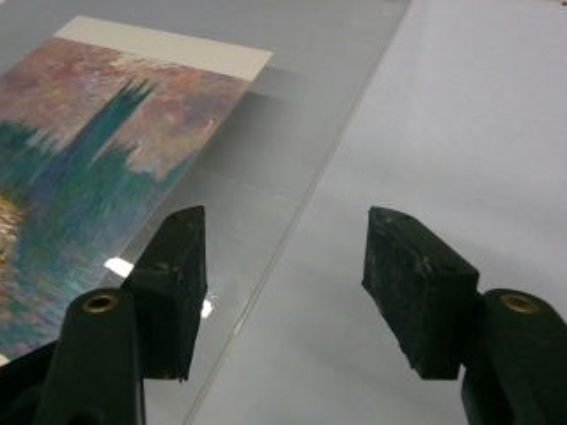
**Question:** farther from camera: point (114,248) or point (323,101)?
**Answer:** The more distant is point (323,101).

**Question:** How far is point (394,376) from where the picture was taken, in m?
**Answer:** Depth: 0.142 meters.

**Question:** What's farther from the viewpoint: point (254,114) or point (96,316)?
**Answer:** point (254,114)

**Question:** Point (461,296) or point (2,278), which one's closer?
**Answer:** The closer one is point (461,296).

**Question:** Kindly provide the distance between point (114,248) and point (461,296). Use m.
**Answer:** I'd say 0.104 meters.

